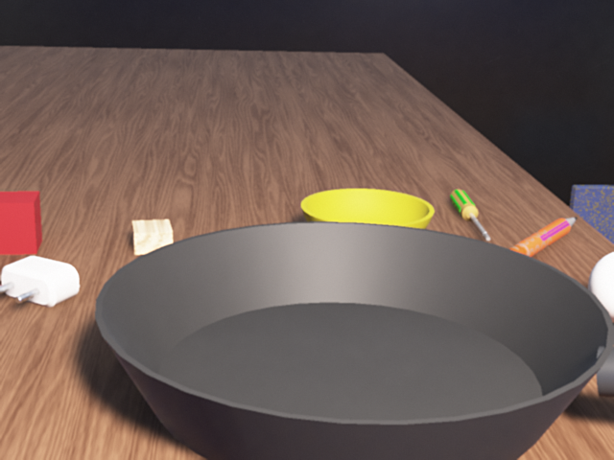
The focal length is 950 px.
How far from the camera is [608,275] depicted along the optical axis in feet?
1.73

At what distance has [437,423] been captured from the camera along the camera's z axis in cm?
34.0

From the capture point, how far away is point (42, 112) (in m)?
1.07

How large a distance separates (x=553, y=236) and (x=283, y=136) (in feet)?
1.29

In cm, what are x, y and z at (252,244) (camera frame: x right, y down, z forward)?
(-3.1, 0.9, 54.6)

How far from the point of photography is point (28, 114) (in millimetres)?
1059

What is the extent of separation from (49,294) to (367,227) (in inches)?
7.37

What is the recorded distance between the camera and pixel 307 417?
0.34m

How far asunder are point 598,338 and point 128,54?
4.083 feet

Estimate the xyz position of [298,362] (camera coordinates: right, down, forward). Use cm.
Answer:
(-0.4, 6.7, 47.4)

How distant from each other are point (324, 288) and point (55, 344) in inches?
6.12

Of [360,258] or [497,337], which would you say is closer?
[497,337]

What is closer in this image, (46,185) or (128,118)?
(46,185)

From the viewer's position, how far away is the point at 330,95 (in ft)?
4.05

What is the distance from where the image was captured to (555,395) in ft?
1.19

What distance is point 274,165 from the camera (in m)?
0.87

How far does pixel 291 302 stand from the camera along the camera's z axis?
21.51 inches

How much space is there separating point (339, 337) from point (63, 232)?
258 millimetres

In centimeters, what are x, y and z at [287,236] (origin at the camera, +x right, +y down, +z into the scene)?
(-1.2, 0.4, 55.5)

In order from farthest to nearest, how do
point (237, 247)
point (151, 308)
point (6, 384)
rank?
point (237, 247) → point (151, 308) → point (6, 384)

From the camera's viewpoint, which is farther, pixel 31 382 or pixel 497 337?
pixel 497 337

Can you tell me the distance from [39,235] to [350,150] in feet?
1.25

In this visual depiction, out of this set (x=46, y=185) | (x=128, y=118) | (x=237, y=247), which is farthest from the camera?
(x=128, y=118)
